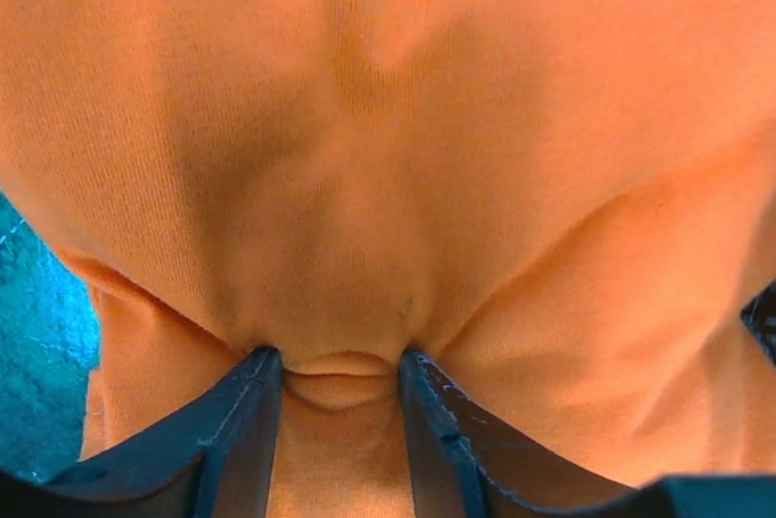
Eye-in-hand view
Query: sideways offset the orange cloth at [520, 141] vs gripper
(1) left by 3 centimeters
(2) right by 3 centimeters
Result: 2
